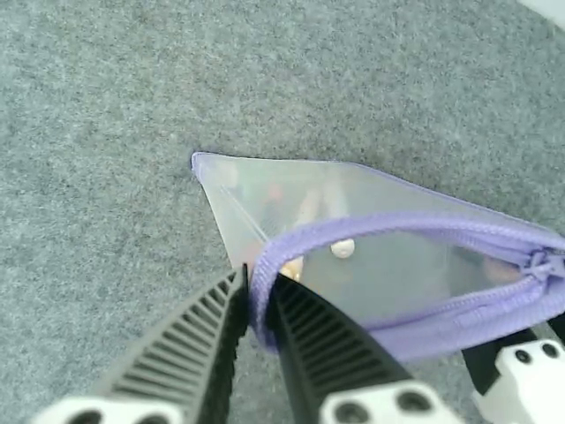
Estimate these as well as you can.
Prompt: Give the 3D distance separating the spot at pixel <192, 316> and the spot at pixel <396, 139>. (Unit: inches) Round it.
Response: 11 in

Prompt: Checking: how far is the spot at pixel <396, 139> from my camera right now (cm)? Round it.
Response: The depth is 35 cm.

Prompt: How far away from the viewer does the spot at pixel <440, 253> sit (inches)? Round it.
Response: 13 in or so.

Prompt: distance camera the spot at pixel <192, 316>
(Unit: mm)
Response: Around 102 mm.

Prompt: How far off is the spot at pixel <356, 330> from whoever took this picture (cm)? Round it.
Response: Approximately 10 cm.

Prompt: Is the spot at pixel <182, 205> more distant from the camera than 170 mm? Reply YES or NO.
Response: YES.

